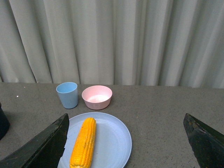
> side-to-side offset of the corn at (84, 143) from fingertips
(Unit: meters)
Left: 0.078 m.
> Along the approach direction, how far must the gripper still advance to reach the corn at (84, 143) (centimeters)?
15.3 cm.
